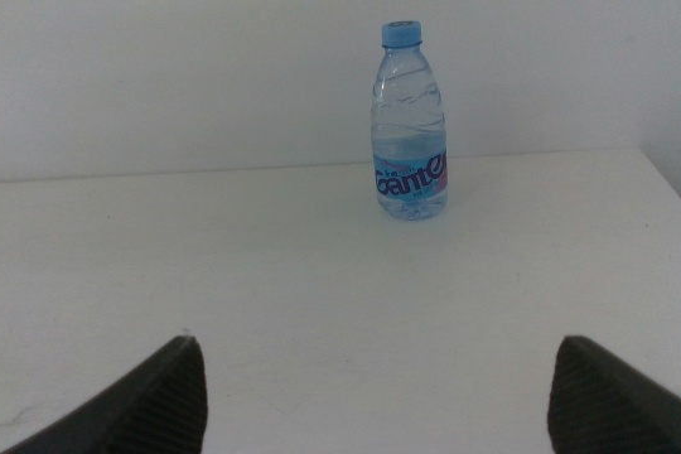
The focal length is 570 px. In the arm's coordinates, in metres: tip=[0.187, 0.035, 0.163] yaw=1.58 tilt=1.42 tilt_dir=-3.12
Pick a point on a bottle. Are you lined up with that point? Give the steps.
Bottle: at (407, 131)
Where the gripper would land, going straight down: below the picture
Offset right in the picture: about 0.034 m
Offset up in the picture: about 0.363 m
Picture right, in the arm's axes = (cos(yaw), sin(yaw)) = (cos(1.58), sin(1.58)) = (-0.009, 1.000)
Picture up, in the arm's axes = (-sin(yaw), cos(yaw)) = (-1.000, -0.009)
Move = offset right * picture right + offset up * picture up = 0.034 * (-0.009, 1.000) + 0.363 * (-1.000, -0.009) = (-0.363, 0.031) m
Target = tip + move = (0.187, 0.035) + (-0.363, 0.031) = (-0.176, 0.066) m
Distance to move = sqrt((-0.363)^2 + 0.031^2) = 0.364 m
Lined up (within 0.02 m)? 0.364 >= 0.02, so no
